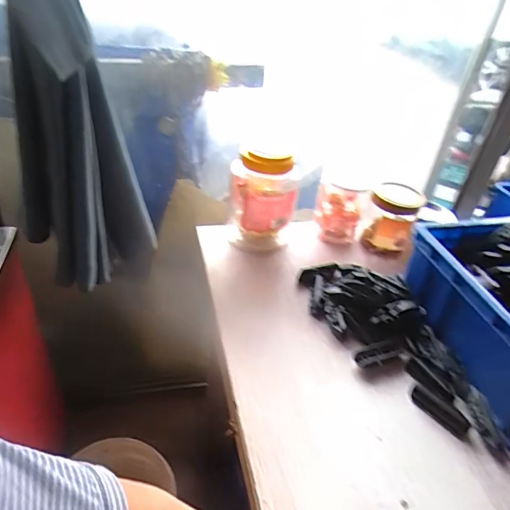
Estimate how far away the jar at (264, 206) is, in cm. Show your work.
Edge pixels: (259, 152), (259, 251)
Actual span ≈ 16.5 cm
Span in the image = 251 − 152 = 99 px
Focal length ≈ 410 px
Depth = focal length × actual span ÷ span in the image = 410 × 16.5 ÷ 99 = 68.3 cm
